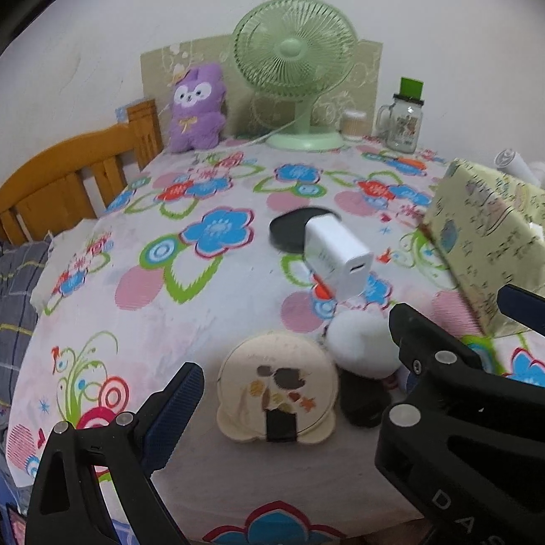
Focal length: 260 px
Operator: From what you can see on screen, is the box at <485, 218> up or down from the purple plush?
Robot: down
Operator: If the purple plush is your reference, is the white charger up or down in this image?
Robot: down
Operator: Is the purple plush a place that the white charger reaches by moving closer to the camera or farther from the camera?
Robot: farther
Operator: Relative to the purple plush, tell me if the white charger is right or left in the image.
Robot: right
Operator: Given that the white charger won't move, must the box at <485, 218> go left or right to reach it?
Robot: left
